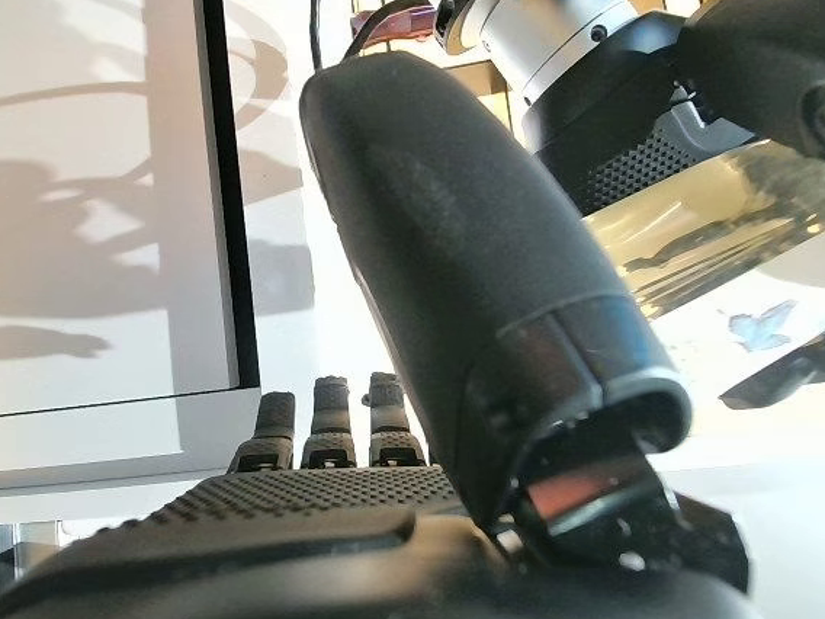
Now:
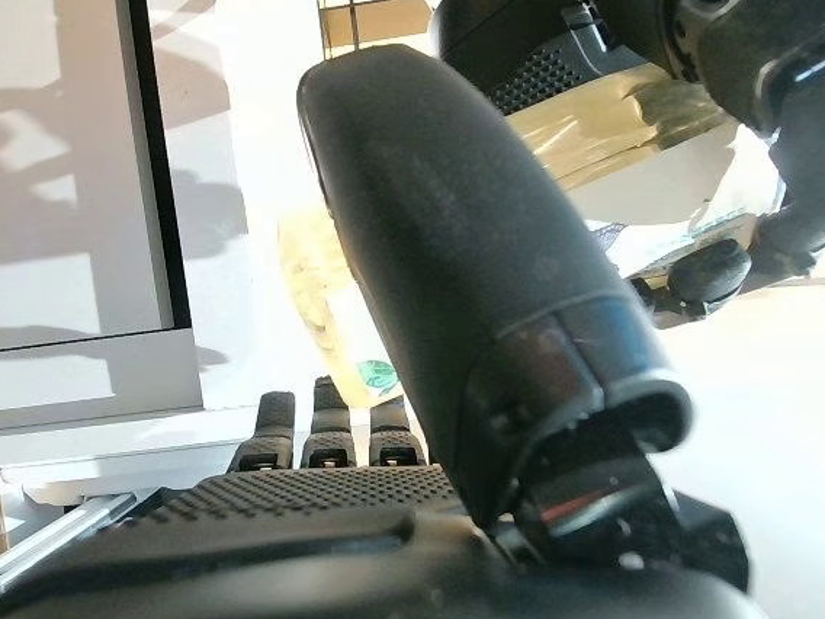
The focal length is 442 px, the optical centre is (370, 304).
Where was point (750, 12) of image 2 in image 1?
out of view
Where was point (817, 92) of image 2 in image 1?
out of view
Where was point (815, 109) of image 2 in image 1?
out of view
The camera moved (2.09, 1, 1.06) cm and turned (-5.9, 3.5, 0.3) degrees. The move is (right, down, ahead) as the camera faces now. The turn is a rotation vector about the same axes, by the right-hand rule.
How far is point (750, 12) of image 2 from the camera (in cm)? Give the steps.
Same point in image 1: out of view, so can't triangulate
Estimated depth ≈ 7.4 cm
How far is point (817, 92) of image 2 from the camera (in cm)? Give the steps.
Same point in image 1: out of view, so can't triangulate
Estimated depth ≈ 7.2 cm
